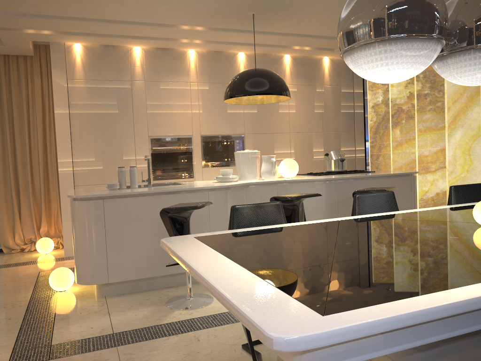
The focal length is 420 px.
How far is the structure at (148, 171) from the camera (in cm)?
404.7
